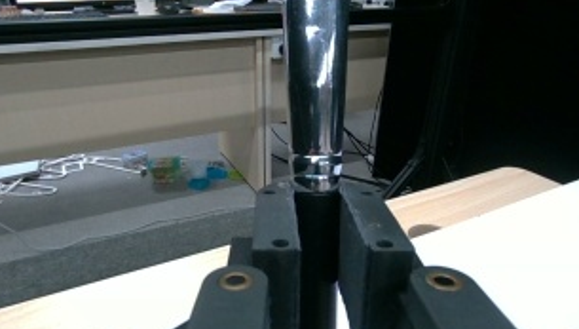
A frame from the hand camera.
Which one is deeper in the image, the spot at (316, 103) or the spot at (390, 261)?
the spot at (316, 103)

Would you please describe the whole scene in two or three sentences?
Two dark gripper jaws reach in from the bottom of the view, with a shiny, chrome-like upright cylinder rising between them and a darker section below it. Pale, wood-toned surfaces lie to either side, and a long desk with a beige front panel stands behind. White cables and a few small colourful items lie on the grey floor to the left, while the right side of the background is mostly dark.

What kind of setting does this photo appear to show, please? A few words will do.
An indoor office or lab workspace

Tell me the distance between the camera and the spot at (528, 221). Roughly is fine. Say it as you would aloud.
seventeen inches

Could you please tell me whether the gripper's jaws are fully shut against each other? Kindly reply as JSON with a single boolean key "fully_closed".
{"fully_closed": false}

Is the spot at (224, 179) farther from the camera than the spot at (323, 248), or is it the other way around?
the spot at (224, 179)

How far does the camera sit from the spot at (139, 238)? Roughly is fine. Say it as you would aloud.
sixty-one inches

